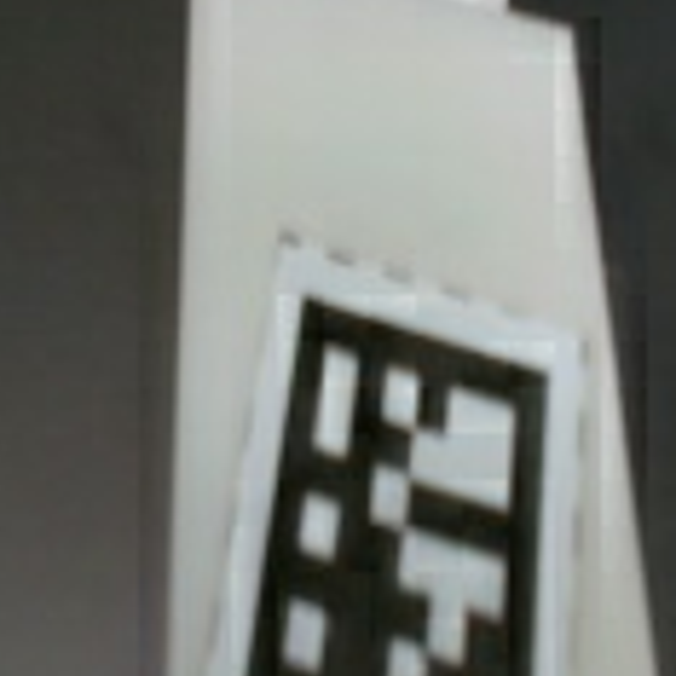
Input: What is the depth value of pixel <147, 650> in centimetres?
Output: 19 centimetres.
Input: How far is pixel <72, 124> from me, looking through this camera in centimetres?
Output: 19 centimetres.
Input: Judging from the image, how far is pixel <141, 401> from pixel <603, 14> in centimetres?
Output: 10 centimetres.
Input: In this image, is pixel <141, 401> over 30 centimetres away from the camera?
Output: Nope.
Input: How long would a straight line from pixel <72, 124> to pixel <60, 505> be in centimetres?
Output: 4 centimetres.
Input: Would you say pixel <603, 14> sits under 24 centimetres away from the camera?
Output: Yep.
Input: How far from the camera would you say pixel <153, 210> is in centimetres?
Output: 18 centimetres.
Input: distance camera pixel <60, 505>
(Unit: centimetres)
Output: 19 centimetres.
